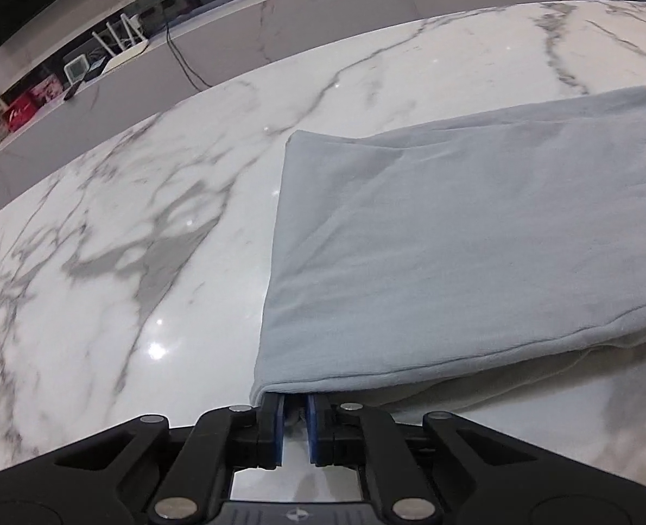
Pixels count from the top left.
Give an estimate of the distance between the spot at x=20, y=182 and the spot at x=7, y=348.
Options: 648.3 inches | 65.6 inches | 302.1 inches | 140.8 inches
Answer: 65.6 inches
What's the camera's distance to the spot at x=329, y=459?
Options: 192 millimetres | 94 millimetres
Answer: 94 millimetres
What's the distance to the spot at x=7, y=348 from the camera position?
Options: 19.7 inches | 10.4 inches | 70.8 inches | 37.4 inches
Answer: 10.4 inches
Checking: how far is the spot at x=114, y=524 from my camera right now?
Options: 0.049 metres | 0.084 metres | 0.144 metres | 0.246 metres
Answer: 0.049 metres
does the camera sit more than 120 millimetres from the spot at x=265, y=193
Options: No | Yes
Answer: Yes
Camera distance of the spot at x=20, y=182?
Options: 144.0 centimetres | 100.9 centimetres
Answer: 144.0 centimetres
